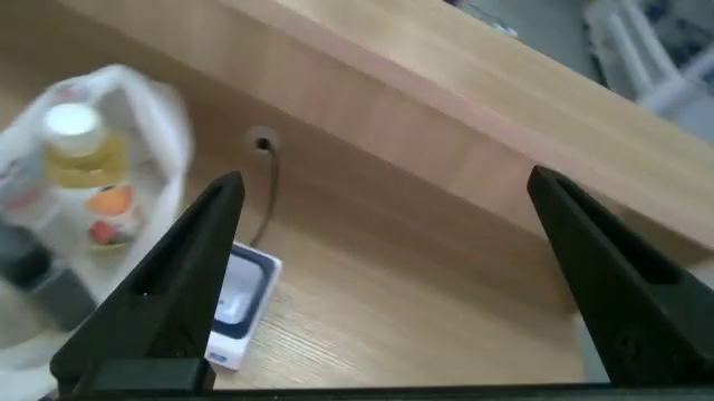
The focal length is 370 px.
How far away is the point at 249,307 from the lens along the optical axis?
0.43 m

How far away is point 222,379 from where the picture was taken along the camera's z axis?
38.6 cm

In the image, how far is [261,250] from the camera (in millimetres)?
477

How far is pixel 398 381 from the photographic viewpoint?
17.38 inches

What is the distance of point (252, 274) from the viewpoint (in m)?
0.45

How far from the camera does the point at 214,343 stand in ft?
1.29

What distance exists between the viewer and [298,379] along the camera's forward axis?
16.17 inches
